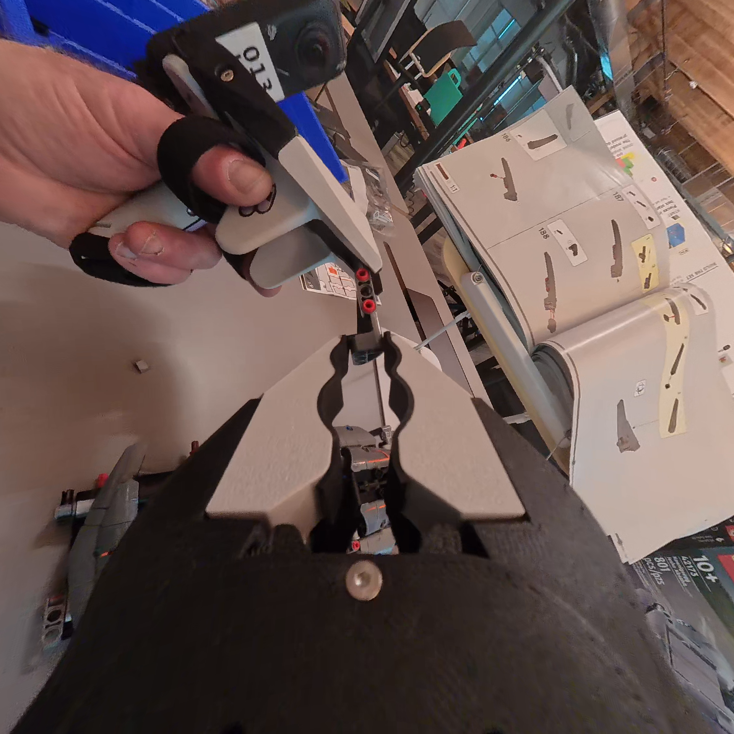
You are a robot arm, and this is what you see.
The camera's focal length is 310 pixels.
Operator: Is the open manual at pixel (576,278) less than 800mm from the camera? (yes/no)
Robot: Yes
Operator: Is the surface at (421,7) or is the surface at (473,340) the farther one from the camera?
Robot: The surface at (421,7)
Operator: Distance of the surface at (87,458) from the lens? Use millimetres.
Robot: 197mm
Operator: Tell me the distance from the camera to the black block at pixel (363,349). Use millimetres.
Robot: 134mm
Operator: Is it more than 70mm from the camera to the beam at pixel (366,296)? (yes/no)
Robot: Yes
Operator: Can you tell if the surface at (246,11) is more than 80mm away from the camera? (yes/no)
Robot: Yes
